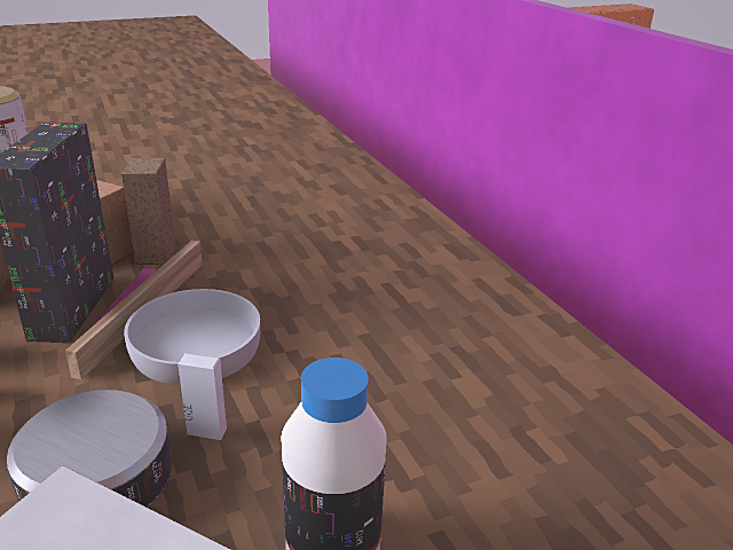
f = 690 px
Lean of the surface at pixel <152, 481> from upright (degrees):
0
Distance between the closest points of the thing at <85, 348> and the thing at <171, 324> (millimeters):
6
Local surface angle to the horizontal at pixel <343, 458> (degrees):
62
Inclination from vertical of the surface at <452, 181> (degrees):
0
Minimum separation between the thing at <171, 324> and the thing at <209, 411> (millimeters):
38
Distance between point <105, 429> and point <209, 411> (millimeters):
61
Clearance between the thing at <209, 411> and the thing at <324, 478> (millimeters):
82
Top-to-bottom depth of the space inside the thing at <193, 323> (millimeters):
17
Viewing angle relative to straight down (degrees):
60
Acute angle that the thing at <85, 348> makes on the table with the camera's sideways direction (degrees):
73
